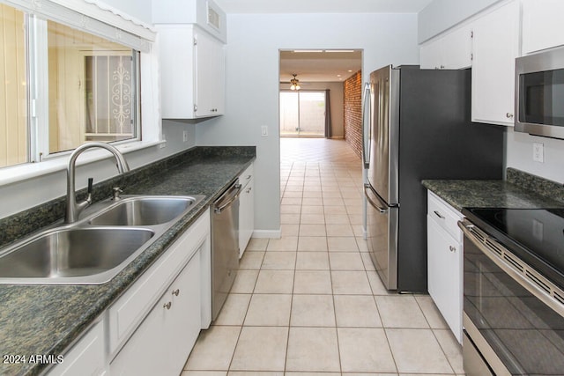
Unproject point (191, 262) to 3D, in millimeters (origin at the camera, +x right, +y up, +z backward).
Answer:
(-472, -391, -2248)

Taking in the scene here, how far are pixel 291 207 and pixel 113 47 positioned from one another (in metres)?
3.80

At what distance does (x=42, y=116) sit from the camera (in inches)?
84.0

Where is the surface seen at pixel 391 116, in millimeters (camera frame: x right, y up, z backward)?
(794, 516, -3113)

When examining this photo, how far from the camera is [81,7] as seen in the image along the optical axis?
2266 millimetres

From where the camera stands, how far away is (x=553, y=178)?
2.46 metres

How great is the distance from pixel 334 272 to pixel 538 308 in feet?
7.80

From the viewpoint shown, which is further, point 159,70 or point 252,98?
point 252,98

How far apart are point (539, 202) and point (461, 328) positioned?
82 centimetres

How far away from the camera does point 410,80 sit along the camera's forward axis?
3084mm

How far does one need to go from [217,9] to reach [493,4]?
2.39 meters

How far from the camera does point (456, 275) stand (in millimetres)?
2438

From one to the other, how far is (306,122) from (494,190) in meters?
16.7

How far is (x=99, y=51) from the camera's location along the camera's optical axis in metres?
2.87

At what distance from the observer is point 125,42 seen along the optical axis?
2.85m

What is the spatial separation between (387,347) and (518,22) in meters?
1.93

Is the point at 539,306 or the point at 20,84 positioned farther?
the point at 20,84

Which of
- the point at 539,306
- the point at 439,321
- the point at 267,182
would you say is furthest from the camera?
the point at 267,182

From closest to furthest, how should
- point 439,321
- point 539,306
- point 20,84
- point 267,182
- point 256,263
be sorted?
1. point 539,306
2. point 20,84
3. point 439,321
4. point 256,263
5. point 267,182

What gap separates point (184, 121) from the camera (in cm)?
411

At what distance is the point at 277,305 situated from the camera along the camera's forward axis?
10.2ft

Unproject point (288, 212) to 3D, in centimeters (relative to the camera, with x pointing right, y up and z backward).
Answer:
(9, -34, -600)

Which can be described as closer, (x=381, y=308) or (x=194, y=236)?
(x=194, y=236)
